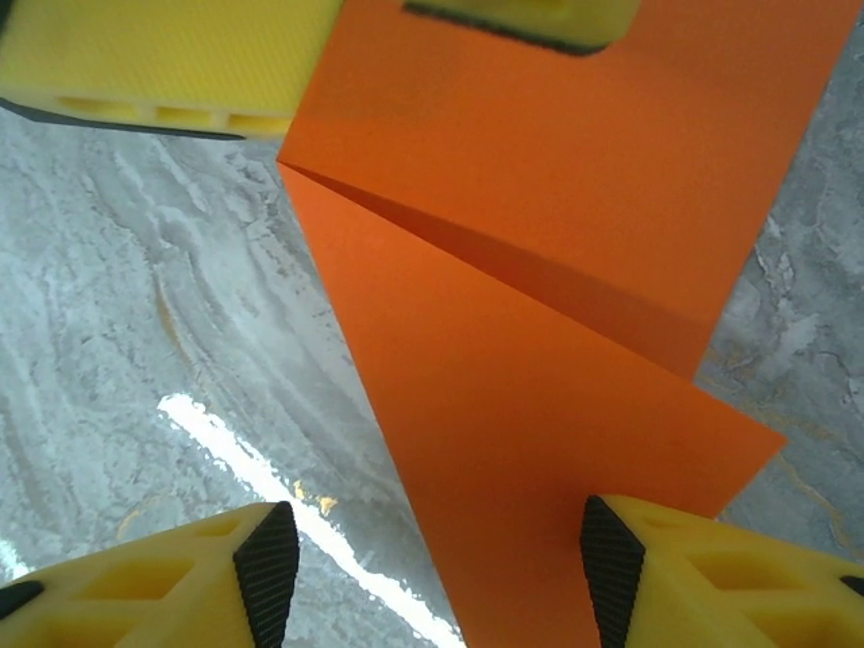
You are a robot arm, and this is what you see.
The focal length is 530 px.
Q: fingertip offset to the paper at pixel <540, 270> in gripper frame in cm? right 2.2, up 3.4, forward 3.8
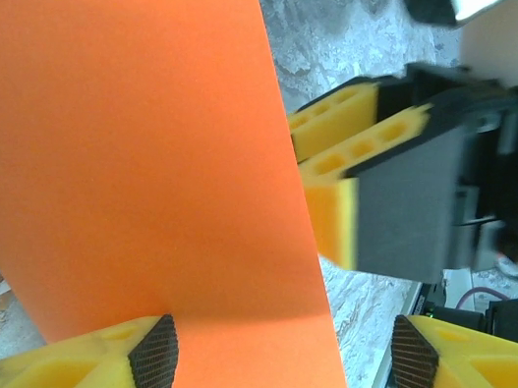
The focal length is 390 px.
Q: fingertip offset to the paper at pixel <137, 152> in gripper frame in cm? left 3.0, up 4.5, forward 0.5
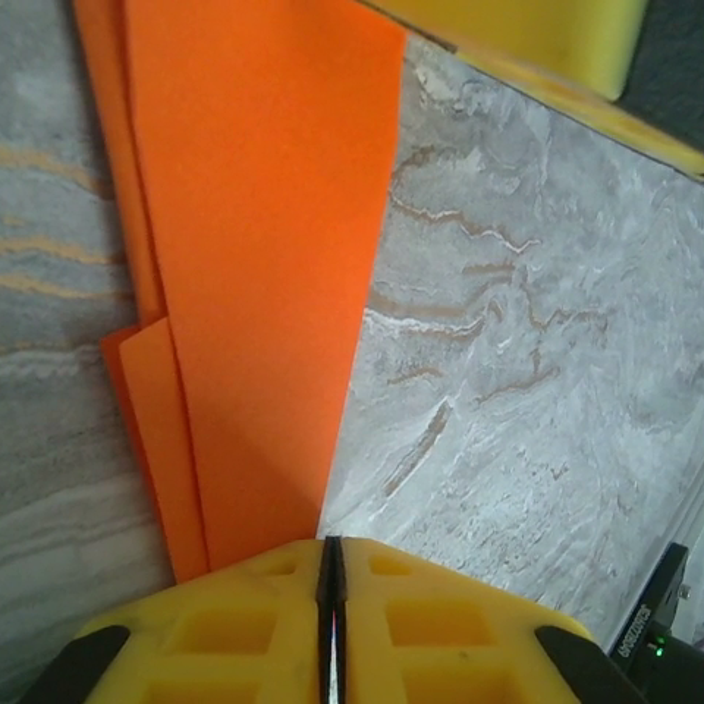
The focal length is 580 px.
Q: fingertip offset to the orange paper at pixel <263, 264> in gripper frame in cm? left 0.9, up 5.1, forward 0.0
